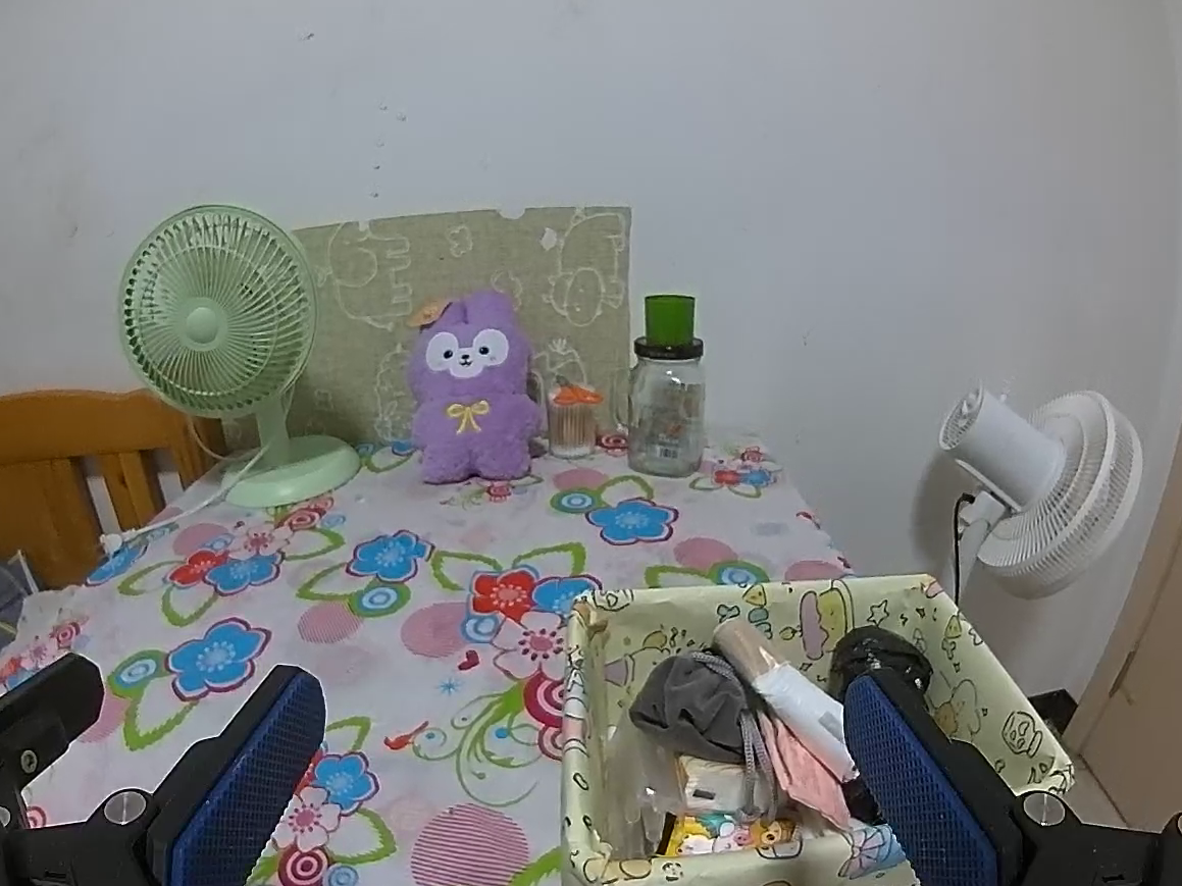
**Question:** Which one is less deep in the scene, the grey cloth pouch at column 691, row 698 or the white floor fan?
**Answer:** The grey cloth pouch

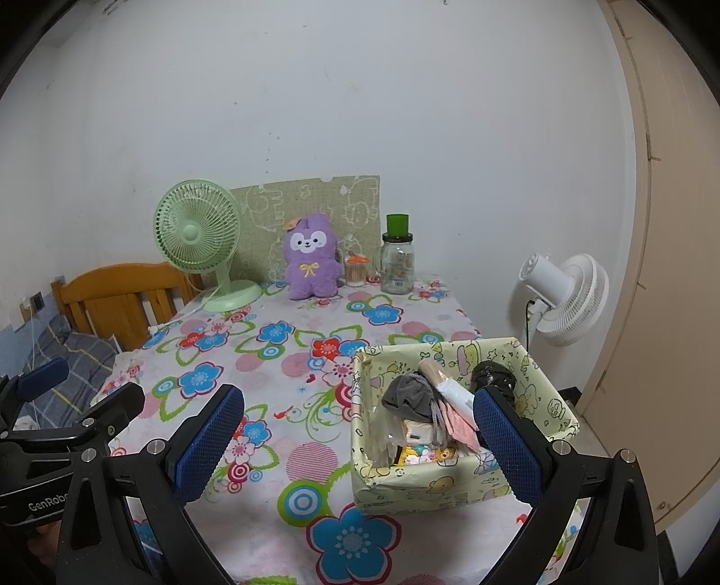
**Question:** Which one is less deep in the scene, the white floor fan or the grey cloth pouch at column 408, row 398?
**Answer:** The grey cloth pouch

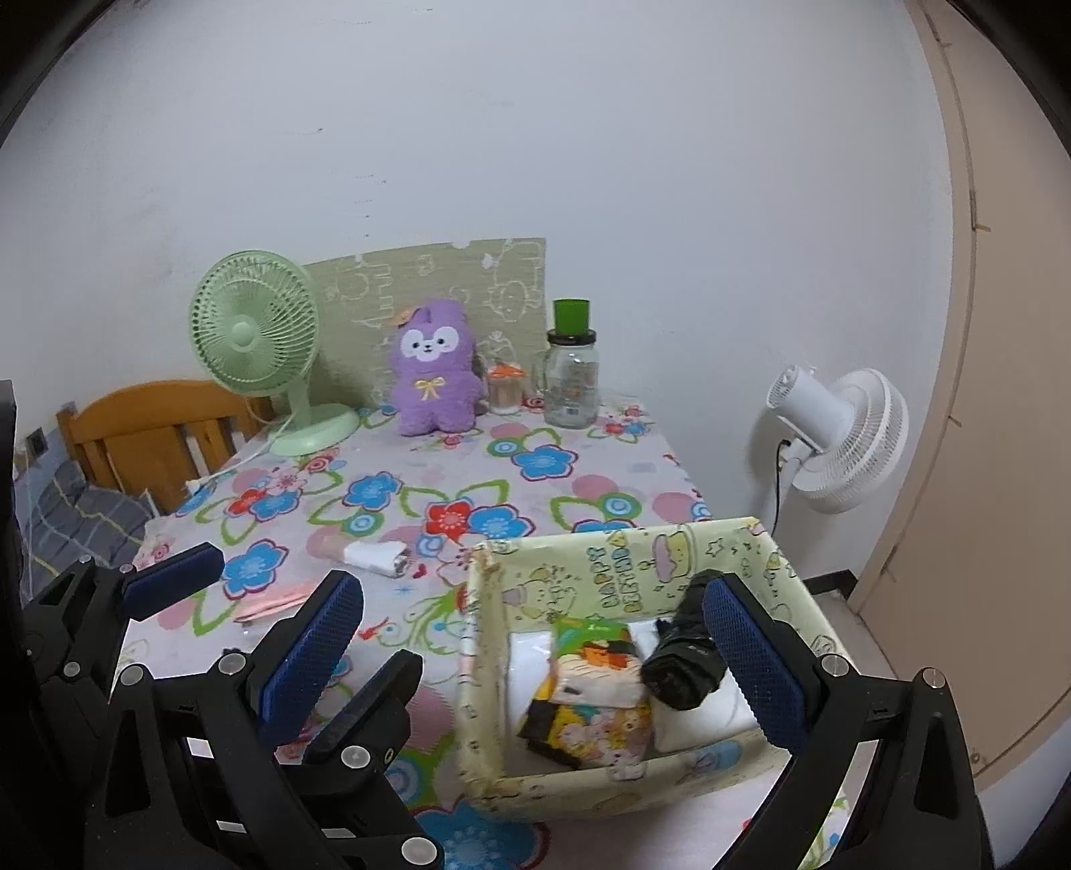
**Question:** Which one is less deep in the scene, the purple plush or the black drawstring bag?
**Answer:** The black drawstring bag

